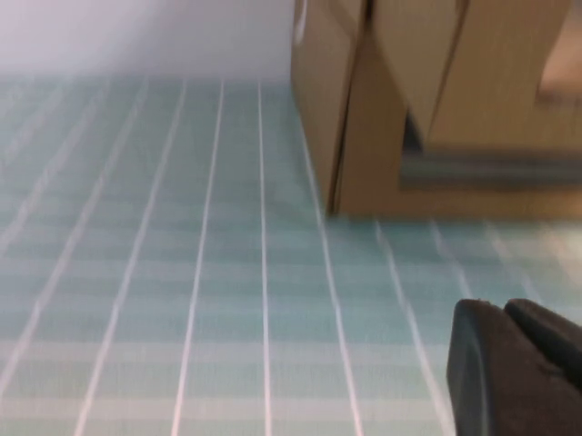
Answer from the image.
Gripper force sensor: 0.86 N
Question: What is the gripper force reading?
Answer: 0.86 N

Question: depth from camera for the box at <365, 135>
Answer: Around 41.3 centimeters.

Question: Of the two, pixel <354, 22> and pixel <463, 411>, which one is farther back?
Answer: It's pixel <354, 22>.

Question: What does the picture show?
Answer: A blurry view of a brown box on a pale greenish surface with a grid of light lines, with a dark gripper finger at the lower right.

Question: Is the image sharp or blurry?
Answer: blurry

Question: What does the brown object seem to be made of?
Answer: cardboard

